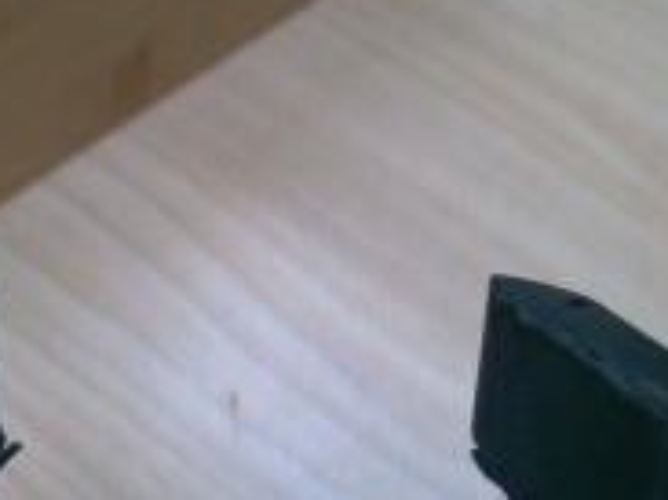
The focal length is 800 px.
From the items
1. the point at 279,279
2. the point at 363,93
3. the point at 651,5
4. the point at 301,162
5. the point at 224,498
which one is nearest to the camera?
the point at 224,498

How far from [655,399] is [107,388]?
0.110m

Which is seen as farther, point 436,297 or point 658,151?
point 658,151

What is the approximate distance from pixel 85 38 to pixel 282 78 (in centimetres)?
6.8

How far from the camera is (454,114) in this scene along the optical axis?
0.745ft

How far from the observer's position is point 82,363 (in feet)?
0.517

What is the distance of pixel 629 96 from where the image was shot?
247 millimetres

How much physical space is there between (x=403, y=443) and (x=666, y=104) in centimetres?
13.9

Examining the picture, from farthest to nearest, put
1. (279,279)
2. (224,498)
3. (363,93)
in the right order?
1. (363,93)
2. (279,279)
3. (224,498)

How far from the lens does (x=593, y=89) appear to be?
0.245 metres

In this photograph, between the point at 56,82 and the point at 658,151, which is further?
the point at 658,151

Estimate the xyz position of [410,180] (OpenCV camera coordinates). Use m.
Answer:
(0.018, -0.017, 0.209)

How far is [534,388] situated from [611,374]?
0.011 meters

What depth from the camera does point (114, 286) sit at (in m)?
0.170

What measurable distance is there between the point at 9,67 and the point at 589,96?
16.3 centimetres

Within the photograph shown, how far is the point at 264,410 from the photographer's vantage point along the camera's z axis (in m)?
0.161

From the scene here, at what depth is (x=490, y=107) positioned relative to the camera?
232 millimetres

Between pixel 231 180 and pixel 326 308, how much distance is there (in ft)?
0.136

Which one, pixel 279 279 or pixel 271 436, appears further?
pixel 279 279

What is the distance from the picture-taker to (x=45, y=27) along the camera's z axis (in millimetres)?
155

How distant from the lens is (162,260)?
0.582ft

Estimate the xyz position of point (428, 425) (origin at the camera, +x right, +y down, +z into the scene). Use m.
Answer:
(0.019, 0.036, 0.169)

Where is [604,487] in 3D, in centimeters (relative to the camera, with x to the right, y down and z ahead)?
(2.4, 2.2, 7.9)
